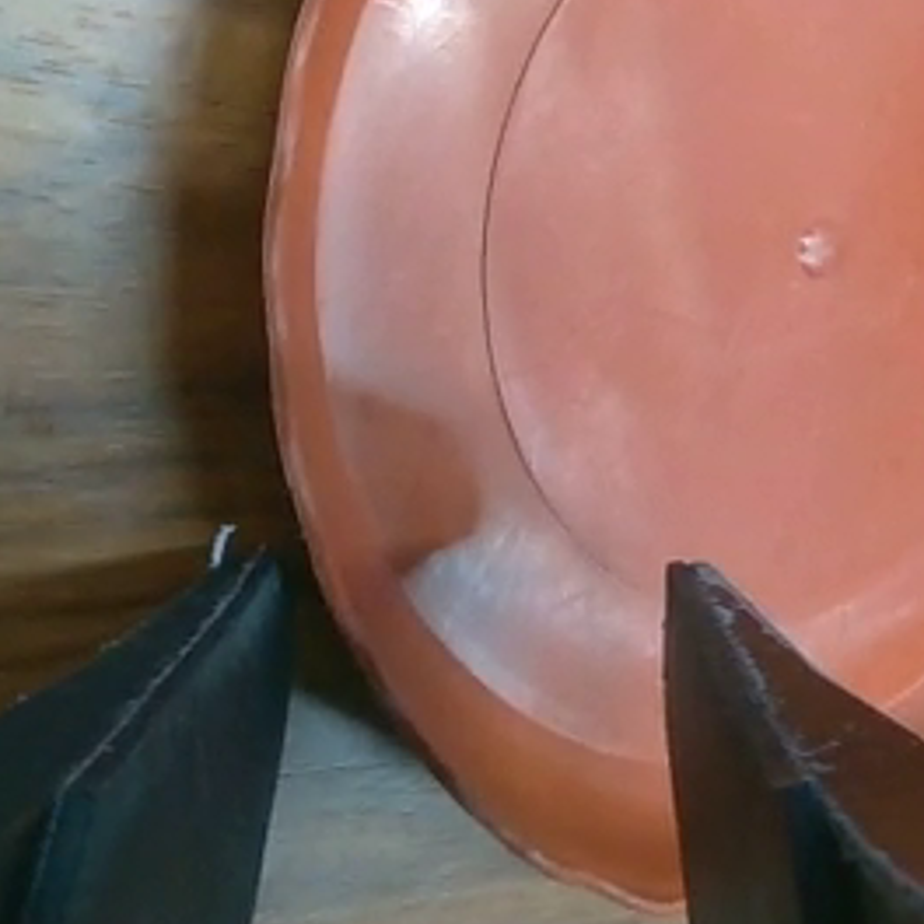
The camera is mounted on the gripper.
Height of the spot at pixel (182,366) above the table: 0.0cm
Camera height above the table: 14.0cm
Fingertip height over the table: 1.6cm
